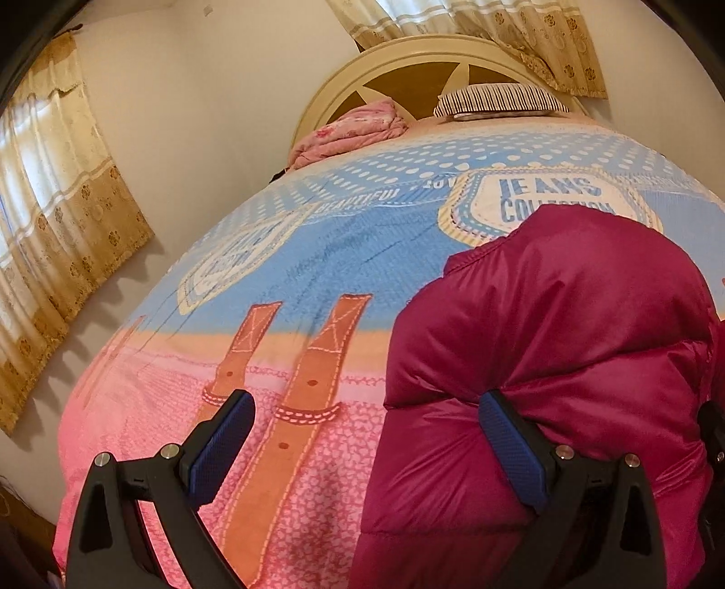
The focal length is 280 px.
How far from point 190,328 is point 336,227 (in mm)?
271

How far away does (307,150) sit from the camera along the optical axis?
1.160 m

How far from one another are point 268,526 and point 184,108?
2.342m

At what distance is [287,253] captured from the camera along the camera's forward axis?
40.4cm

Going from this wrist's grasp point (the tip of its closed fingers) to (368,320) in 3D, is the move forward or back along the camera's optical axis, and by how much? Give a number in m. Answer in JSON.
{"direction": "forward", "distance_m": 0.112}

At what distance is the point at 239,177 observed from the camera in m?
1.877

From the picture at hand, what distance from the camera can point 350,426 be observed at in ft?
0.565

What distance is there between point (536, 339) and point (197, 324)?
15.98 inches

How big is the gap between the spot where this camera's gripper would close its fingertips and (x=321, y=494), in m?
0.080

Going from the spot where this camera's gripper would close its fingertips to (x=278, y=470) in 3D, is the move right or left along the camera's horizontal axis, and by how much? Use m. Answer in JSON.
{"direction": "left", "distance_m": 0.058}

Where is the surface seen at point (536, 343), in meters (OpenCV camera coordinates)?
(0.067, 0.012, 0.093)

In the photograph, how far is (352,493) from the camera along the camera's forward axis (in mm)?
137

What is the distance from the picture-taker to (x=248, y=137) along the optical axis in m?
1.652

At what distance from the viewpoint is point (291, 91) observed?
134.0 cm

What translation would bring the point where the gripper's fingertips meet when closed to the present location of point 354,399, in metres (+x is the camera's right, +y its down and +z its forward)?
(-0.008, 0.026, 0.057)

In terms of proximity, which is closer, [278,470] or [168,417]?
[278,470]

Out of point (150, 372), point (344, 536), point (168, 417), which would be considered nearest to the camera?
point (344, 536)

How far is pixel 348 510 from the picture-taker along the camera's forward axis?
0.129 meters

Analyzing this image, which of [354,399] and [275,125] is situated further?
[275,125]

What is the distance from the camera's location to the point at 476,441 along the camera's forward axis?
9.8 cm

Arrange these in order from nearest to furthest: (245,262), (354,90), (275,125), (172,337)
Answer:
1. (172,337)
2. (245,262)
3. (354,90)
4. (275,125)

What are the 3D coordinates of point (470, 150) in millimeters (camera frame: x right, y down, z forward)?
(249, -383, 545)

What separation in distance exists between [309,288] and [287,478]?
0.690ft

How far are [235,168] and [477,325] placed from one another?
2.331m

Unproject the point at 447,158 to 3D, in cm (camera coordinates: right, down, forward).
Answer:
(18.4, -34.3, 53.5)

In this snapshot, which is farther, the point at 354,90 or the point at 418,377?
the point at 354,90

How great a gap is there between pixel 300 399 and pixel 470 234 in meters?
0.244
